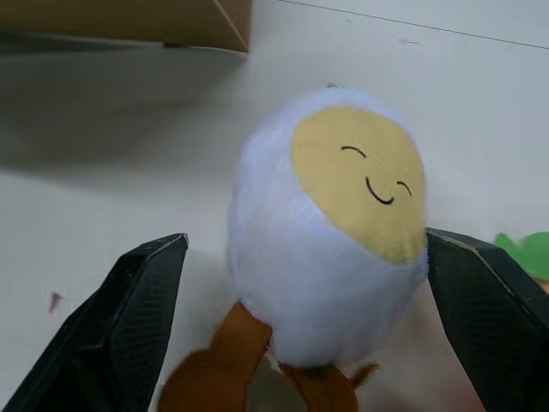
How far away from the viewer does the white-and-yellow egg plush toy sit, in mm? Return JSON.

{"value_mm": 76}

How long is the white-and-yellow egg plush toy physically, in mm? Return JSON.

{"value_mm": 84}

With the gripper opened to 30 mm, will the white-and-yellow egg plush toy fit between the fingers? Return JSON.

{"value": false}

